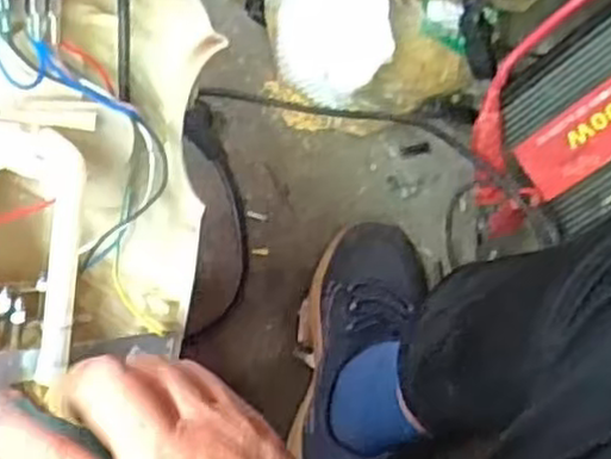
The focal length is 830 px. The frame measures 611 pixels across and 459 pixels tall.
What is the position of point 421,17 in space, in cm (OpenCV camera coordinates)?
(10.4, -20.8, 90.8)

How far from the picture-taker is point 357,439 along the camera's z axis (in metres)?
0.74

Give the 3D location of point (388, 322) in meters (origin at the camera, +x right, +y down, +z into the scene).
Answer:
(0.068, 0.085, 0.770)

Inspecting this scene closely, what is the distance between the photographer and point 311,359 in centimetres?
85.9

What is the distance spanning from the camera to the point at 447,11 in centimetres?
92.4

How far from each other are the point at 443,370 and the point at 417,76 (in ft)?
1.25

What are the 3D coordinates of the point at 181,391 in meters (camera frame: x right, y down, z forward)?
(-0.051, 0.065, 0.328)

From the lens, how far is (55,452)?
0.29m

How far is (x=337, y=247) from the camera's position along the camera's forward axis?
0.87m

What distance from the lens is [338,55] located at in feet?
2.94

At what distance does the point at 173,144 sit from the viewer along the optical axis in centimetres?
58.4

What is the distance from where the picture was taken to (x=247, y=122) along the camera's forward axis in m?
0.95

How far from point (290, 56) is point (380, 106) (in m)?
0.11

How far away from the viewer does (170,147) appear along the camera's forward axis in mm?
585
